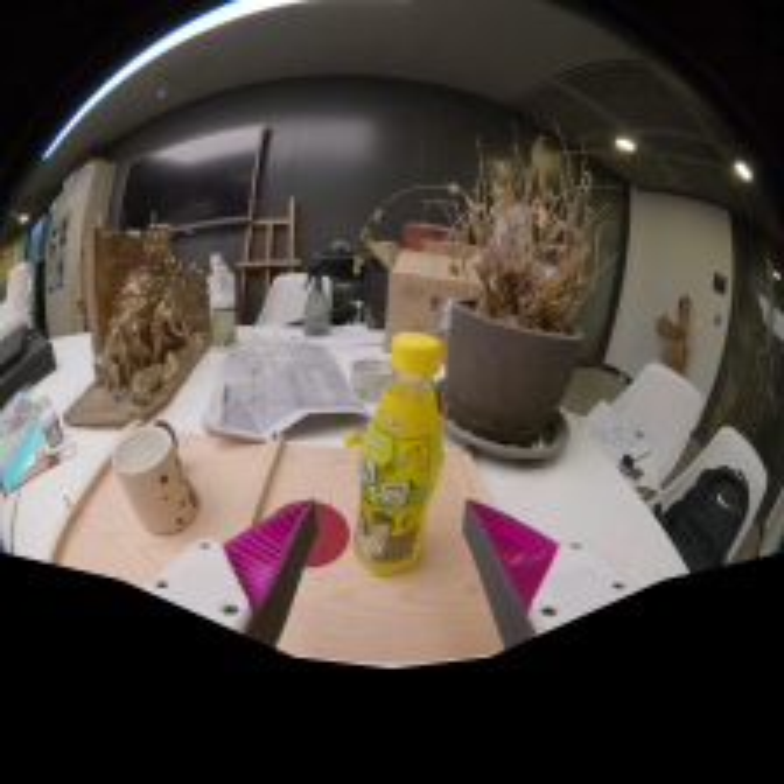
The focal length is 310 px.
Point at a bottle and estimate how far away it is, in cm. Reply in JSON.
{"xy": [400, 446], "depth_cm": 19.5}
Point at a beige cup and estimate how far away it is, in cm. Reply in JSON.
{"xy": [159, 477], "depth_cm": 22.8}
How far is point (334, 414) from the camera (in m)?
0.521
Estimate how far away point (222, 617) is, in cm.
5.6
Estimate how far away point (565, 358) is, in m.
0.383
